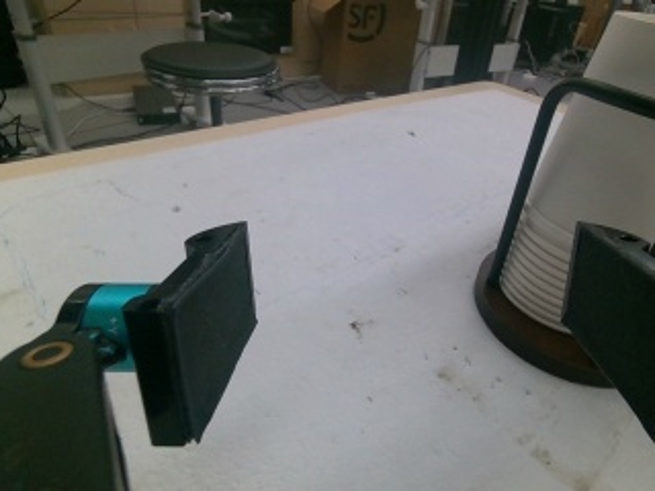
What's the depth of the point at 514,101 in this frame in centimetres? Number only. 58.6
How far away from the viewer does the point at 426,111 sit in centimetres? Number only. 52.1
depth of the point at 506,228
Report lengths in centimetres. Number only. 22.7
